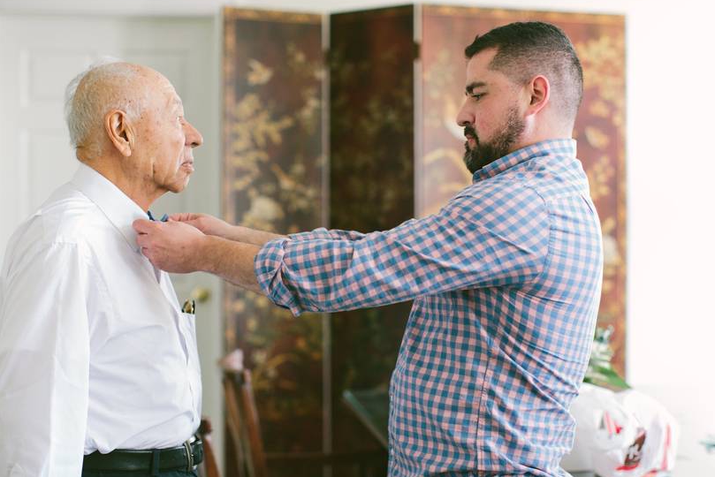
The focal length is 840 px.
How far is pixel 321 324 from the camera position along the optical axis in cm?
354

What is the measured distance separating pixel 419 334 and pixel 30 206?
2841 millimetres

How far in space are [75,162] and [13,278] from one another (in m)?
2.51

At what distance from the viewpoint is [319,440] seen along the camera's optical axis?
352cm

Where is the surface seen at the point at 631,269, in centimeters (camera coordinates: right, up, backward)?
(129, -15, -396)

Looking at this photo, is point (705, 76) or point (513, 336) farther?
point (705, 76)

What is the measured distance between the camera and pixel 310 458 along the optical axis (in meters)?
2.46

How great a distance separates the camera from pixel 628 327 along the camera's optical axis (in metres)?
3.95

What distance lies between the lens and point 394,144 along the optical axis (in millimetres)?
3322

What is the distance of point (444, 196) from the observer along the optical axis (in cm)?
331

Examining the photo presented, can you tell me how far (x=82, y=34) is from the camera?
12.1 feet

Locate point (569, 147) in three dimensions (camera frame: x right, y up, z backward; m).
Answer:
(0.35, 0.15, -1.38)

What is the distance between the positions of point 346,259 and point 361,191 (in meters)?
2.18

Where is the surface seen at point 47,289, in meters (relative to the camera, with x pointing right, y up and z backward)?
(-0.47, -0.08, -1.28)

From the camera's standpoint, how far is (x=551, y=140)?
53.8 inches

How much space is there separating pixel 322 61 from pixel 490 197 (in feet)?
7.87

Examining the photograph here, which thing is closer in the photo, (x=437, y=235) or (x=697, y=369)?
(x=437, y=235)

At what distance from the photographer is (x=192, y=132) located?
159cm

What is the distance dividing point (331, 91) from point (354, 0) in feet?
1.60

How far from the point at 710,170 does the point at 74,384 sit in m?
3.46

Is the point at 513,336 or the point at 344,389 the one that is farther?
the point at 344,389
